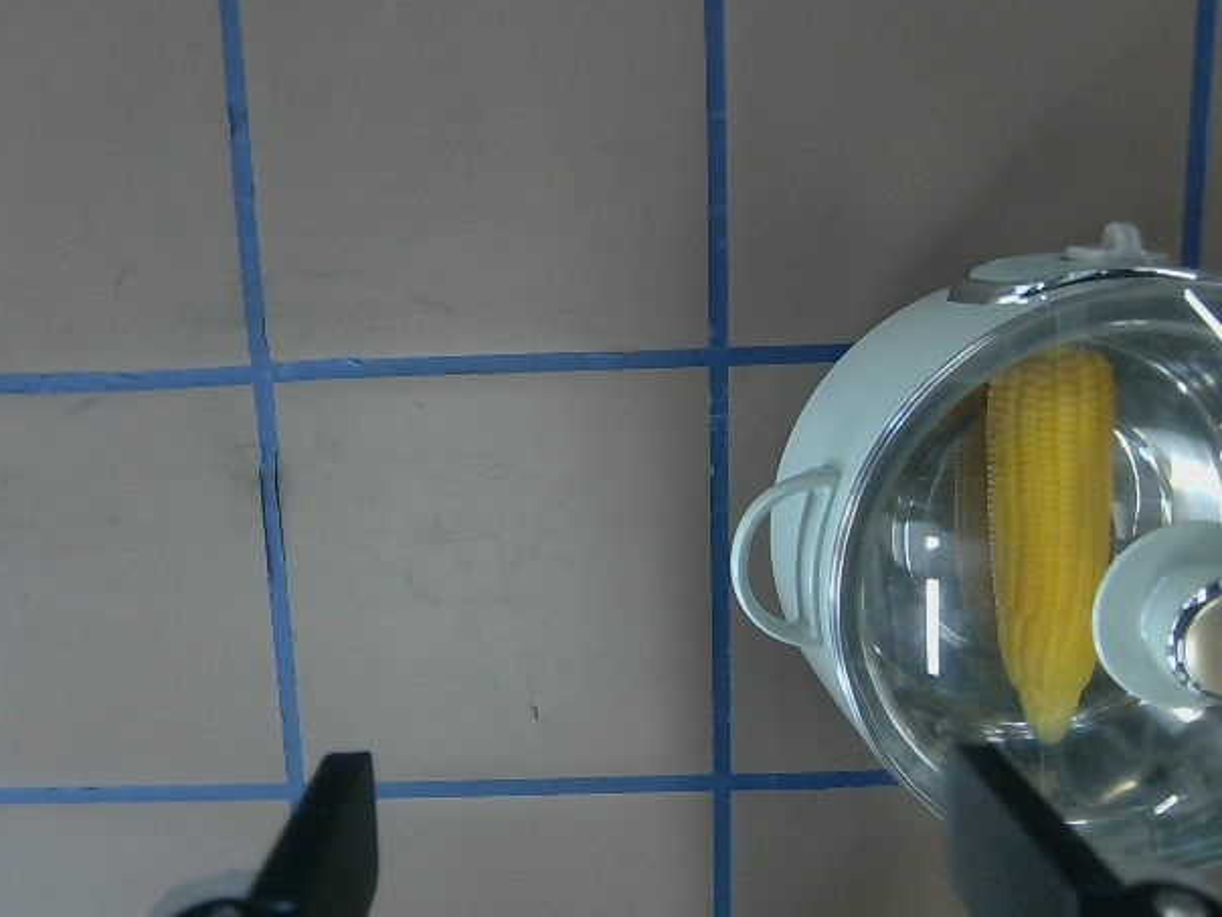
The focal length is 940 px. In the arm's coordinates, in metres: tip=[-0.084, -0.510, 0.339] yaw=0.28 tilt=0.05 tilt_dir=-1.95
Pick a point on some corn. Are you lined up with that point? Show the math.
Corn: at (1049, 401)
Going straight down, the gripper lands at: (622, 452)
Offset right in the picture ≈ 0.180 m
Offset up in the picture ≈ 0.036 m
Picture right, in the arm's axes = (cos(yaw), sin(yaw)) = (cos(0.28), sin(0.28)) = (0.961, 0.276)
Picture up, in the arm's axes = (-sin(yaw), cos(yaw)) = (-0.276, 0.961)
Move = offset right × picture right + offset up × picture up = 0.180 × (0.961, 0.276) + 0.036 × (-0.276, 0.961) = (0.163, 0.084) m
New position = tip + move = (-0.084, -0.510) + (0.163, 0.084) = (0.079, -0.426) m
Distance to move = √(0.163² + 0.084²) = 0.183 m
Lined up (within 0.02 m)? 0.183 ≥ 0.02, so no
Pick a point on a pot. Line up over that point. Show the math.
Pot: at (949, 614)
Going straight down, the gripper lands at: (622, 452)
Offset right in the picture ≈ 0.158 m
Offset up in the picture ≈ -0.073 m
Picture right, in the arm's axes = (cos(yaw), sin(yaw)) = (cos(0.28), sin(0.28)) = (0.961, 0.276)
Picture up, in the arm's axes = (-sin(yaw), cos(yaw)) = (-0.276, 0.961)
Move = offset right × picture right + offset up × picture up = 0.158 × (0.961, 0.276) + (-0.073) × (-0.276, 0.961) = (0.172, -0.027) m
New position = tip + move = (-0.084, -0.510) + (0.172, -0.027) = (0.088, -0.537) m
Distance to move = √(0.172² + (-0.027)²) = 0.174 m
Already lined up (within 0.02 m)? 0.174 ≥ 0.02, so no
